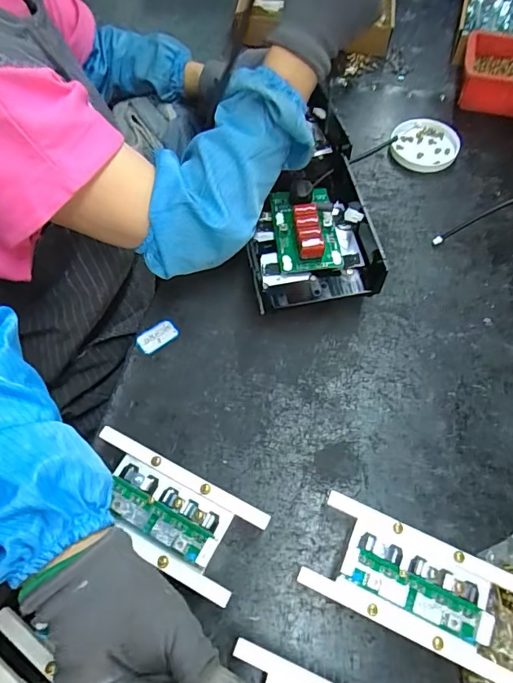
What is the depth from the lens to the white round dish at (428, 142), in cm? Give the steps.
Opposite edges: (389, 146), (460, 146)
True span across the line of sight ≈ 11.2 cm
Span in the image = 460 - 389 = 71 px
Focal length ≈ 460 px
Distance from the camera = focal length · true span / span in the image = 460 · 11.2 / 71 = 72.6 cm
